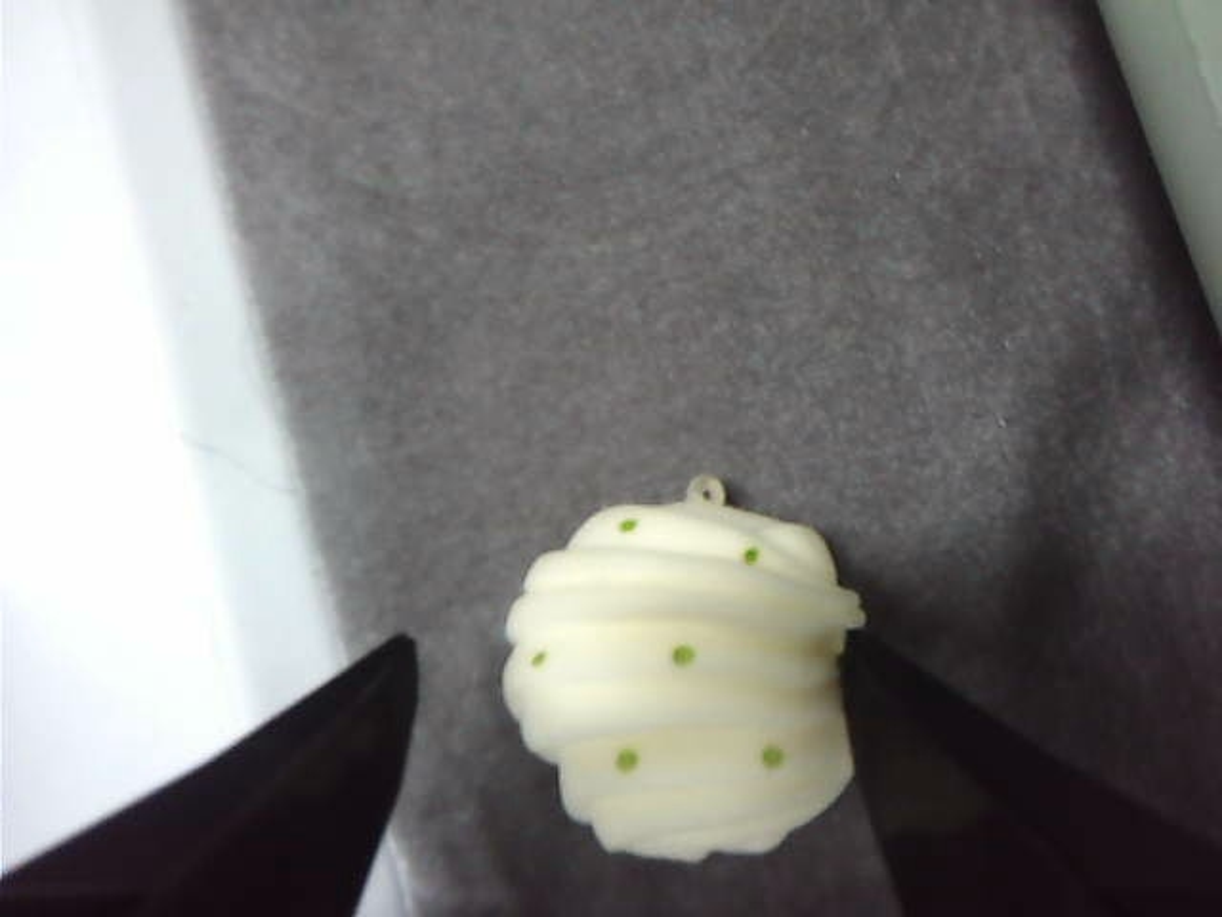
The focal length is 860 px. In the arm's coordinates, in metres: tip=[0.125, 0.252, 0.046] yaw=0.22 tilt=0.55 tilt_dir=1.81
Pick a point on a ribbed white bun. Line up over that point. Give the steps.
Ribbed white bun: at (678, 677)
Going straight down, the gripper lands at: (633, 662)
Error right in the picture ≈ 0.007 m
Error up in the picture ≈ -0.002 m
Picture right, in the arm's axes = (cos(yaw), sin(yaw)) = (cos(0.22), sin(0.22)) = (0.976, 0.218)
Picture up, in the arm's axes = (-sin(yaw), cos(yaw)) = (-0.218, 0.976)
Move = error right × picture right + error up × picture up = 0.007 × (0.976, 0.218) + (-0.002) × (-0.218, 0.976) = (0.007, 0.000) m
New position = tip + move = (0.125, 0.252) + (0.007, 0.000) = (0.132, 0.252) m
Distance to move = √(0.007² + 0.000²) = 0.007 m
Lined up to begin with (within 0.02 m)? 0.007 < 0.02, so yes
